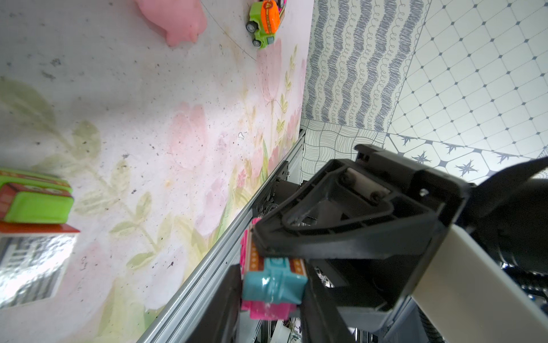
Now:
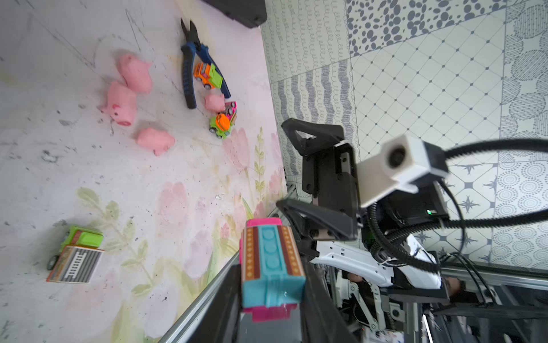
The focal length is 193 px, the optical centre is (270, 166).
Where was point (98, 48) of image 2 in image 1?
out of view
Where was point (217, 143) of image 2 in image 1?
[251, 52]
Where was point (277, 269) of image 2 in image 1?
moved
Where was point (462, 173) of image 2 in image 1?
[493, 160]
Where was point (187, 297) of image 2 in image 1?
[195, 257]
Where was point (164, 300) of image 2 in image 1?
[170, 266]
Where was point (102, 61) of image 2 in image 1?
out of view
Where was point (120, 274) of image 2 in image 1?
[108, 245]
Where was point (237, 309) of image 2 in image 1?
on the gripper
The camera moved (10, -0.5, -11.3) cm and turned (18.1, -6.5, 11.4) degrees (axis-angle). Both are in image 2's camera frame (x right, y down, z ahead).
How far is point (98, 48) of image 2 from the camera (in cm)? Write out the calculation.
Match in image 1: out of view, so can't triangulate
Estimated depth ≈ 23.8 cm
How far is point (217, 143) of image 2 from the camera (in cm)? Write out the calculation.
Match in image 1: (251, 52)
Lens distortion: small, but non-square pixels can throw off triangulation
Estimated depth ≈ 41.9 cm
